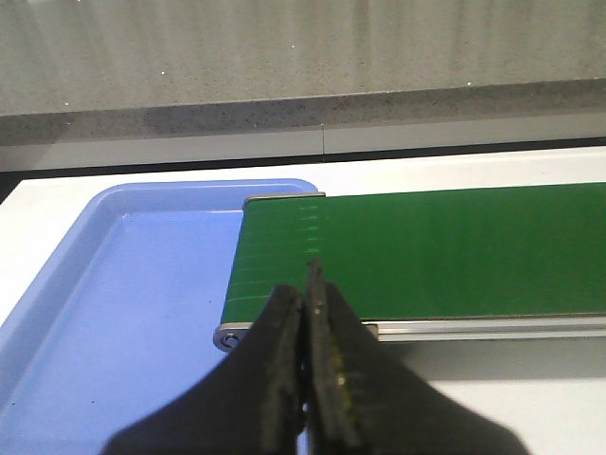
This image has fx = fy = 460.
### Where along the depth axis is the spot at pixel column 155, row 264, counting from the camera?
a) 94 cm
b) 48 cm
b) 48 cm

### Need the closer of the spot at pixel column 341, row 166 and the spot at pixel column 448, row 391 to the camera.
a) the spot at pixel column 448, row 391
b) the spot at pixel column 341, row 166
a) the spot at pixel column 448, row 391

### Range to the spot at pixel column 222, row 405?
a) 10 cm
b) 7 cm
b) 7 cm

